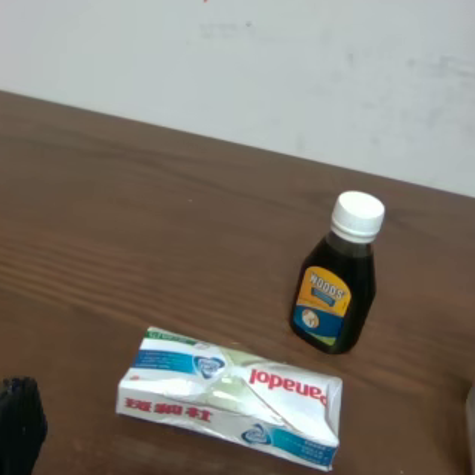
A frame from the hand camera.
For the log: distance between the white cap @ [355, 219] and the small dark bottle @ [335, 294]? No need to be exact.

Roughly 55 mm

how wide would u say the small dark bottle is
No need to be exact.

Roughly 47 mm

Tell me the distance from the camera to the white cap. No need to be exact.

Roughly 290 mm

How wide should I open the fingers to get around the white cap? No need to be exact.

Roughly 29 mm

